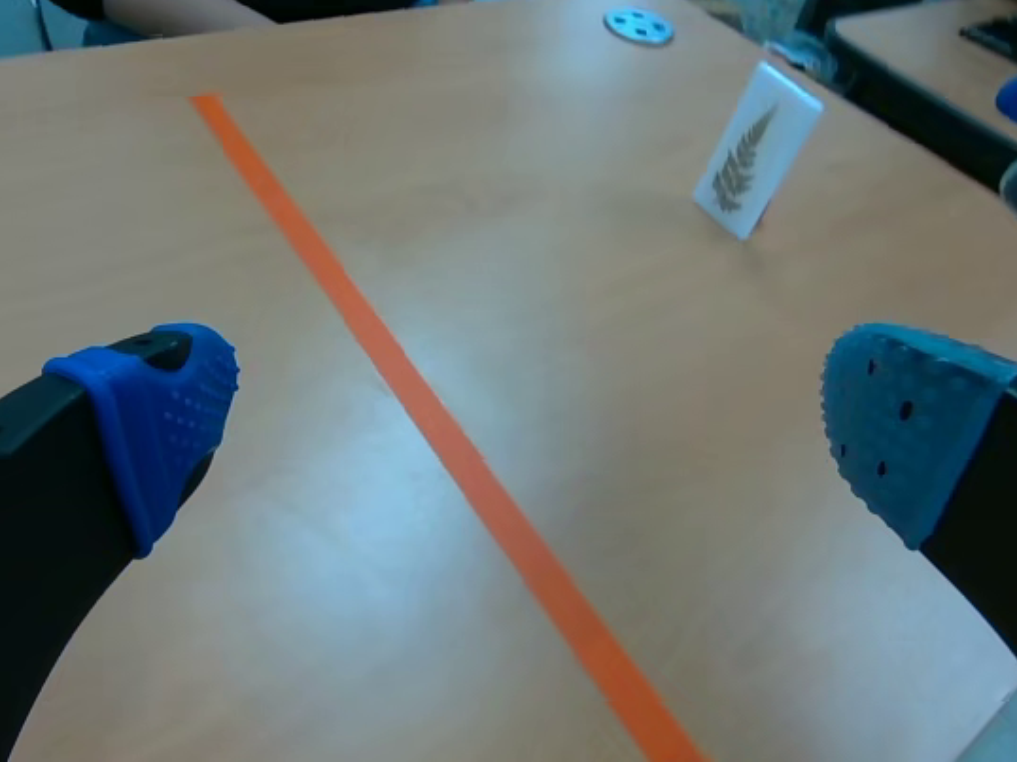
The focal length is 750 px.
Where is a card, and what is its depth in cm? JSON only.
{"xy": [777, 114], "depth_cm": 49.8}
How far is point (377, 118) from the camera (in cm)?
56.0
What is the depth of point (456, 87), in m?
0.608
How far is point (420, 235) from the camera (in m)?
0.480
